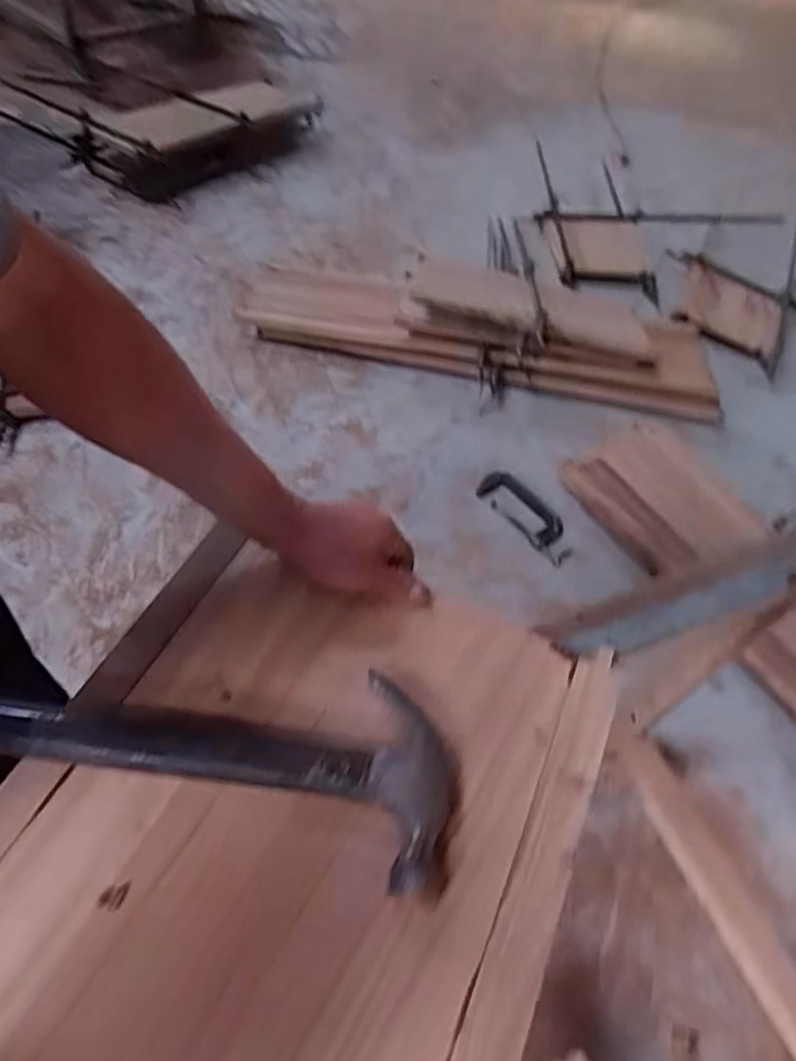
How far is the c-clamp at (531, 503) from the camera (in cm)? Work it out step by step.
Opposite edges: (484, 476), (571, 554)
True span ≈ 29.4 cm
Apparent span = sqrt((571 - 484)^2 + (554 - 476)^2) = 117 px
Focal length ≈ 630 px
Depth = focal length * true span / apparent span = 630 * 29.4 / 117 = 158.3 cm
